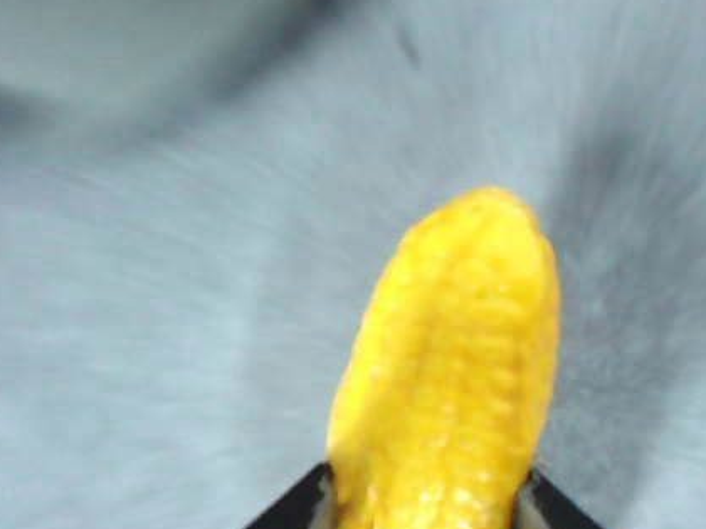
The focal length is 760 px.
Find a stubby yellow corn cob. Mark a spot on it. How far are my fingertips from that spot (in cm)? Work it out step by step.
Where the fingertips would meet: pixel (431, 483), depth ≈ 13.4 cm
Stubby yellow corn cob: pixel (442, 397), depth ≈ 11.6 cm
Ahead = object depth - fingertip depth = 11.6 - 13.4 = -1.8 cm
Right of the fingertips ≈ 0.2 cm
Down from the fingertips ≈ -1.7 cm
Straight-line distance = √(ahead² + right² + down²) = √((-1.8)² + 0.2² + (-1.7)²) = 2.5 cm
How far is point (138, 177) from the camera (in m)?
0.206
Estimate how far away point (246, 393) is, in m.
0.213
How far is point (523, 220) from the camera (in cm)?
12.3
